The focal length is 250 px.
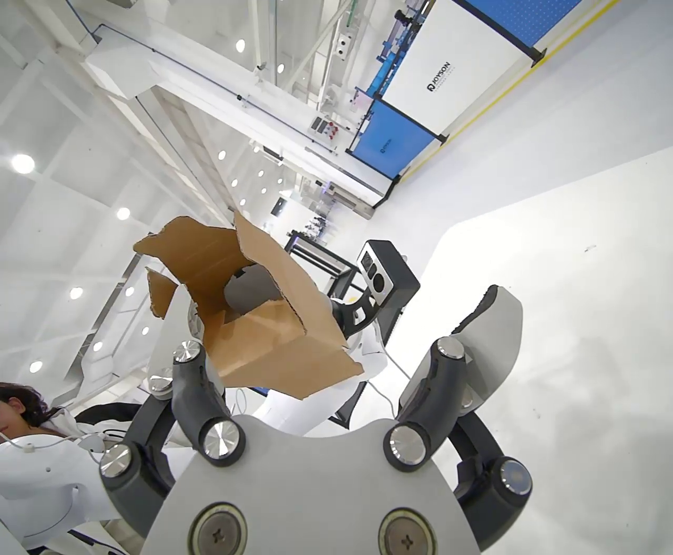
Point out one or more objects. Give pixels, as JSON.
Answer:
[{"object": "carton", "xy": [274, 326]}]

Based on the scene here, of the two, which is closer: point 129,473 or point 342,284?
point 129,473

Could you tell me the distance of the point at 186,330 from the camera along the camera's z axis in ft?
0.337

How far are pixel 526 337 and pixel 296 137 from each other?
13.418 feet

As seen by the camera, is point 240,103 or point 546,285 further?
point 240,103

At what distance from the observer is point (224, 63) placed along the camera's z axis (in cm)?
329.5

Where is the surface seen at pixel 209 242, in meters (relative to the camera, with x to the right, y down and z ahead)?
(-0.075, -0.017, 0.172)

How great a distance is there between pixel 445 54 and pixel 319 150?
2020mm

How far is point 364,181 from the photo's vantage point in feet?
13.828

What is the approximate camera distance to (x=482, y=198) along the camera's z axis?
186.8 centimetres

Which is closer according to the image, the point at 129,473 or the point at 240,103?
the point at 129,473

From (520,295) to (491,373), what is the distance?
1.231 feet

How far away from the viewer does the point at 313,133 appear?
12.565 ft

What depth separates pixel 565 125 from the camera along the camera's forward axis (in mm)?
1386

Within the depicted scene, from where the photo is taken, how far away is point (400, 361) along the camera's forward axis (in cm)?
56.3

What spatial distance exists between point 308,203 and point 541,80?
14.979ft

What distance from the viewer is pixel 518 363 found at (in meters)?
0.314

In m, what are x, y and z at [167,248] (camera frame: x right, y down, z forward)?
(-0.098, -0.012, 0.162)
